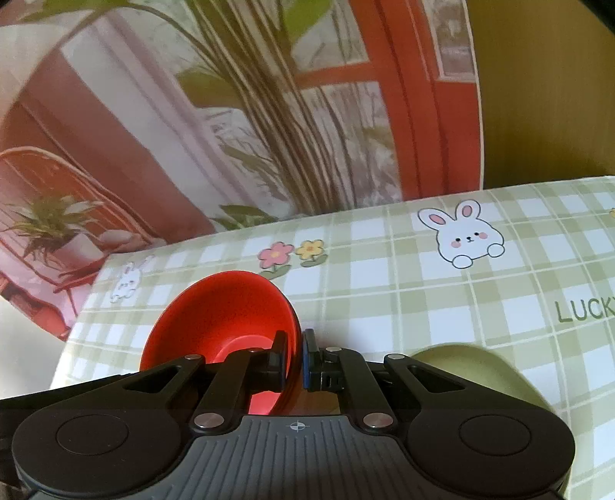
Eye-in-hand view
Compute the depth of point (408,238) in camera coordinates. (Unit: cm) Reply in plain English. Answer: Looking through the camera, point (408,238) is about 26.7 cm away.
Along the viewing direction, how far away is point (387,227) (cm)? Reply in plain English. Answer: In camera coordinates, point (387,227) has a depth of 28.7 cm.
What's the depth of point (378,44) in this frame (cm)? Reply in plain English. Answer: Looking through the camera, point (378,44) is about 19.2 cm away.
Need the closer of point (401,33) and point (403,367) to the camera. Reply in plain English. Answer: Measured from the camera, the closer of point (401,33) and point (403,367) is point (403,367).
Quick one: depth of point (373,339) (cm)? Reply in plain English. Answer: The depth of point (373,339) is 21.6 cm.
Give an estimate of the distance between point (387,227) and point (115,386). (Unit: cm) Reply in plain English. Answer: The real-world distance between point (387,227) and point (115,386) is approximately 27.8 cm.
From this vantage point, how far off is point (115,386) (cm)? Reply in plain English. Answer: Seen from the camera, point (115,386) lies at a depth of 6.3 cm.
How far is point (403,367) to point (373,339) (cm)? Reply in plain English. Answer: The straight-line distance between point (403,367) and point (373,339) is 14.1 cm.
